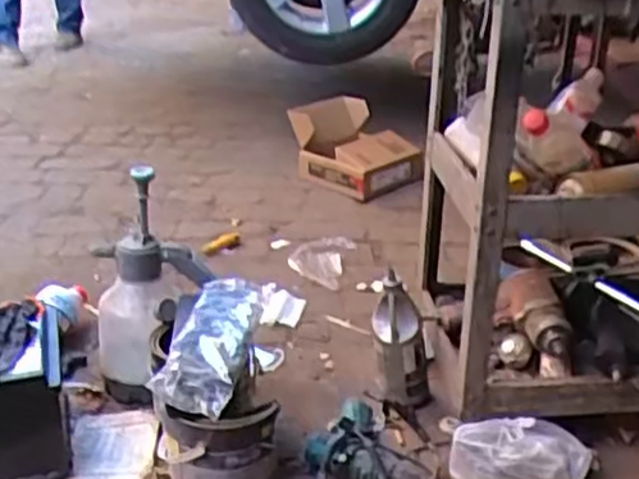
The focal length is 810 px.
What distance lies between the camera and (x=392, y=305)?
1.190 m

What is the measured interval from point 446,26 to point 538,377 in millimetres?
528

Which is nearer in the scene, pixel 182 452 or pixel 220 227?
pixel 182 452

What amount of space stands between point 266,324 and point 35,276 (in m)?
0.481

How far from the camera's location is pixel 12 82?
2.330 metres

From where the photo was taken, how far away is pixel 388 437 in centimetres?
124.3

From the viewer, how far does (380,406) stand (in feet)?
3.995

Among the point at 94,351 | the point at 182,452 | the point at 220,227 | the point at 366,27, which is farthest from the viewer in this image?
the point at 366,27

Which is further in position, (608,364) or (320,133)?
(320,133)

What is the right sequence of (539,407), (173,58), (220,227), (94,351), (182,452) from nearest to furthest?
(182,452) → (539,407) → (94,351) → (220,227) → (173,58)

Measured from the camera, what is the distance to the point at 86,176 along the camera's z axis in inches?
75.25

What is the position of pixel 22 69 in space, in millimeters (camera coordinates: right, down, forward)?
(-885, -506, 2433)

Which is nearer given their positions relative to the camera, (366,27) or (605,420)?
(605,420)

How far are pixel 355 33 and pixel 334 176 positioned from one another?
40.7 cm

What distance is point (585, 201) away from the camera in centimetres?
104.5

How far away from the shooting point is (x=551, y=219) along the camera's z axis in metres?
1.051

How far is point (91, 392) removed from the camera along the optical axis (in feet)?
4.212

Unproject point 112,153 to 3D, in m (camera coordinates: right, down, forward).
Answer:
(-0.513, -0.214, 2.016)

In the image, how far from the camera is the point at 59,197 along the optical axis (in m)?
1.830

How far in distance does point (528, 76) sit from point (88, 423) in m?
0.882

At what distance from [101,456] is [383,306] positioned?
0.461 metres

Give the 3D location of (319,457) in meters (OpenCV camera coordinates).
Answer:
(0.000, 0.307, 1.137)

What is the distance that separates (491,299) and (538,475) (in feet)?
0.832
